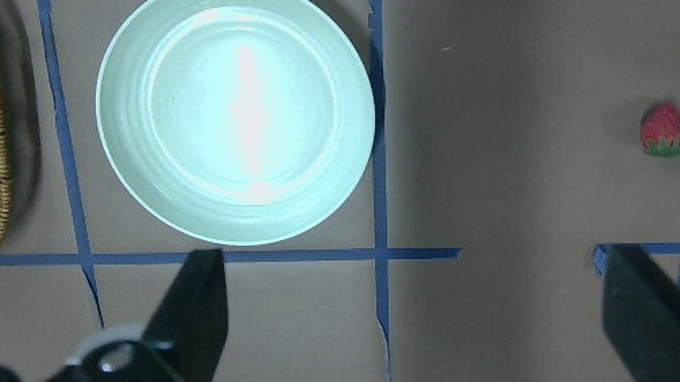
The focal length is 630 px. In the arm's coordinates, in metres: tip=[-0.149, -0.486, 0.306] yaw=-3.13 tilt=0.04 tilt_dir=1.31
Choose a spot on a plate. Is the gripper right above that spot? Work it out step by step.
Plate: at (236, 112)
Going straight down, the gripper lands at: (398, 59)
Gap right in the picture ≈ -0.120 m
Gap up in the picture ≈ -0.038 m
Picture right, in the arm's axes = (cos(yaw), sin(yaw)) = (cos(-3.13), sin(-3.13)) = (-1.000, -0.012)
Picture up, in the arm's axes = (-sin(yaw), cos(yaw)) = (0.012, -1.000)
Move = gap right * picture right + gap up * picture up = -0.120 * (-1.000, -0.012) + (-0.038) * (0.012, -1.000) = (0.120, 0.039) m
New position = tip + move = (-0.149, -0.486) + (0.120, 0.039) = (-0.029, -0.447) m
Length of the move = sqrt(0.120^2 + 0.039^2) = 0.126 m
Lined up (within 0.02 m)? 0.126 >= 0.02, so no
